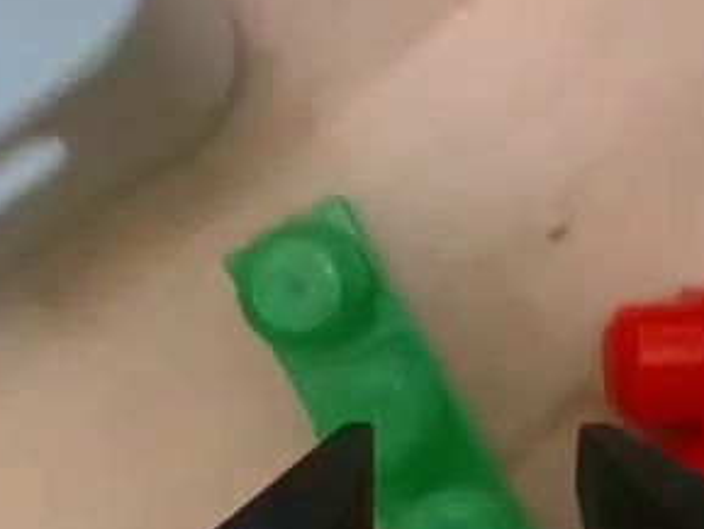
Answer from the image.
Find the depth of pixel (520, 442). Measure in cm.
about 18.9 centimeters
Is the distance from the camera to pixel (69, 398) smaller than the distance from the camera to pixel (352, 264)? Yes or no?
no
What depth would a depth sensor at the camera report for pixel (125, 444)? Measure in cm.
about 20.1 centimeters
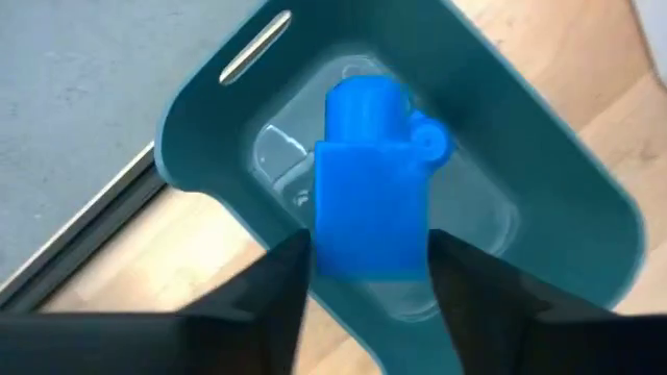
Find the depth of pixel (495, 176). Measure in cm.
about 22.3 centimeters
Is the distance from the camera to pixel (69, 51) smaller than the distance from the camera to pixel (216, 185)? Yes or no?
no
What depth would a depth sensor at the camera report for pixel (227, 172)? Measure in cm.
about 21.3 centimeters
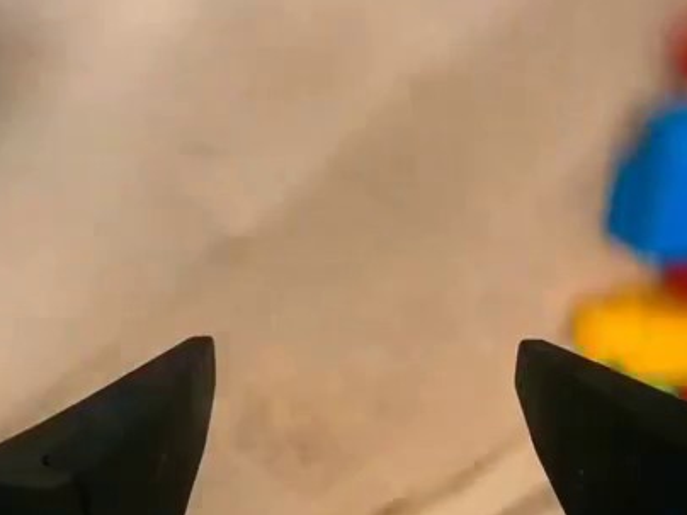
Find the depth of pixel (325, 208). Measure in cm.
about 23.3 centimeters
Is the distance from the camera to pixel (306, 323) smaller than the distance from the camera to pixel (181, 374)? Yes or no?
no
What depth would a depth sensor at the camera report for pixel (237, 277)? Measure in cm.
about 24.0 centimeters
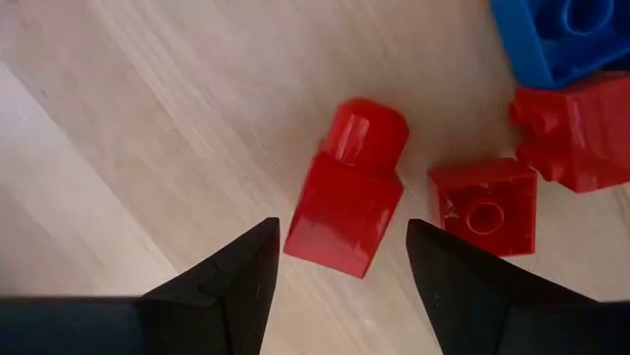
Find the depth of pixel (55, 88). Measure in cm.
about 13.4 centimeters
Is the distance from the camera to pixel (121, 134) smaller than the distance from the camera to pixel (31, 238)? Yes or no?
yes
What depth would a depth sensor at the camera report for pixel (530, 195)? Measure in cm.
about 11.5 centimeters
